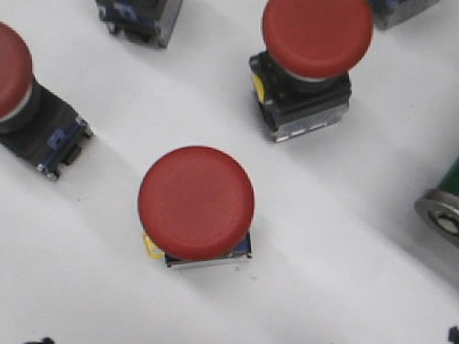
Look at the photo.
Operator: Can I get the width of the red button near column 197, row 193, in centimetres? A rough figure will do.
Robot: 4 cm
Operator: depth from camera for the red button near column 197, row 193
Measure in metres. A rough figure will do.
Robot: 0.18 m
